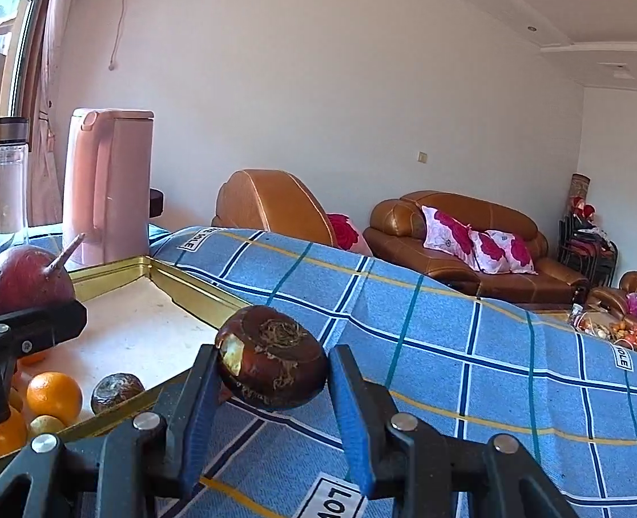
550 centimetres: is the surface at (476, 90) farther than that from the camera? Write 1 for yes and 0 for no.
0
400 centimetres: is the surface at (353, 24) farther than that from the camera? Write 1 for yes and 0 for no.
0
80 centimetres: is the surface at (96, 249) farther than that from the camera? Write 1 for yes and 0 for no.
0
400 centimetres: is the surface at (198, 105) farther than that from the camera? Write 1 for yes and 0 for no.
0
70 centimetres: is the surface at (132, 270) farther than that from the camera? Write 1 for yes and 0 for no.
0
